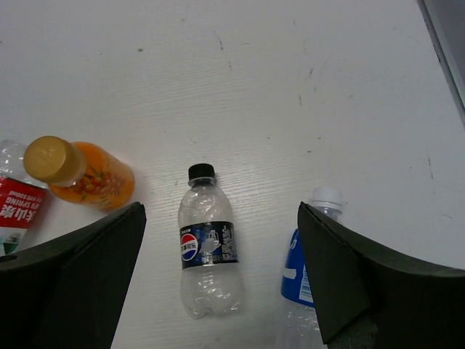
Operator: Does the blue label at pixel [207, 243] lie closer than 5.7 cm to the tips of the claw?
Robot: no
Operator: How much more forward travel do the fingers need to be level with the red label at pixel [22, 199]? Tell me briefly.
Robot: Close to 9.3 cm.
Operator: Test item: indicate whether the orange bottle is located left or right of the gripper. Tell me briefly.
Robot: From what I can see, left.
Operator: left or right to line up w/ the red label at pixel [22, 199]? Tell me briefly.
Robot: left
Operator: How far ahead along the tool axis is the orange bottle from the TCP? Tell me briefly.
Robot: The orange bottle is 8.3 cm ahead.
